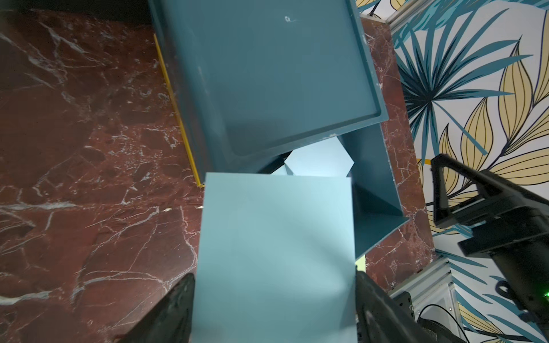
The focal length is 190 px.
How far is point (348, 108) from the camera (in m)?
0.18
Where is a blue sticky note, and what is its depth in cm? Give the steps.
Pixel: (275, 289)
Edge pixels: (198, 257), (354, 257)
Apparent span = 354 - 198 = 156 px
Real span: about 7.2 cm
Depth = focal length * real span / apparent span = 190 * 7.2 / 156 = 8.8 cm
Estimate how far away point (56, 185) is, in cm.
25.5
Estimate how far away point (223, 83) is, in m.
0.13
